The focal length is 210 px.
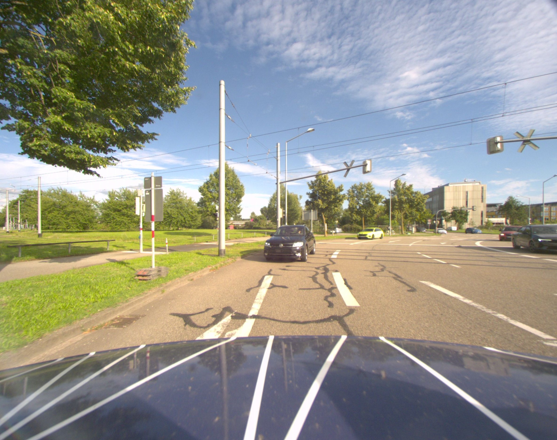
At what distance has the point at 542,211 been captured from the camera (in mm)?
40298

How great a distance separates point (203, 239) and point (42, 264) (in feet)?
49.8

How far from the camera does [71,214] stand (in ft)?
128

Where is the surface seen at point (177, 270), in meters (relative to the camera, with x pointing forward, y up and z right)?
(7.57, -1.82, -3.66)

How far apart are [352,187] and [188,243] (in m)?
29.2

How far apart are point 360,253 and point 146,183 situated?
447 inches

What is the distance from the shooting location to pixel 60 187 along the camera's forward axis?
127 feet

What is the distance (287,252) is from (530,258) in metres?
11.6

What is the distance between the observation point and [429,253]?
1242 cm

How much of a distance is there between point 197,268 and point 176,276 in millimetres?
1405

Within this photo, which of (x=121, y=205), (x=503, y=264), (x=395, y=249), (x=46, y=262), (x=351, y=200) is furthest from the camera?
(x=121, y=205)

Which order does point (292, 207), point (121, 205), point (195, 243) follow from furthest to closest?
point (121, 205)
point (292, 207)
point (195, 243)

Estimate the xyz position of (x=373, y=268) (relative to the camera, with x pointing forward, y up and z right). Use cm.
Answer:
(835, -189, 367)

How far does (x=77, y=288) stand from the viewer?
536 cm

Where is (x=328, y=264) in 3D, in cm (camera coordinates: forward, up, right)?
(937, -195, 218)

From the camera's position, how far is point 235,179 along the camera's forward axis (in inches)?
1064

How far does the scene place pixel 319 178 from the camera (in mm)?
29272

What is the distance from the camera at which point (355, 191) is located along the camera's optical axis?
38.1m

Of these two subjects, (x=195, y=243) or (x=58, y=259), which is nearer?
(x=58, y=259)

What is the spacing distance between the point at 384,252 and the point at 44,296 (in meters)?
14.3

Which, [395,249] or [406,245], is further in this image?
[406,245]

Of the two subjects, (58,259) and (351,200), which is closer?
(58,259)

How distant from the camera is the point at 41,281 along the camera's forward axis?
20.3 ft
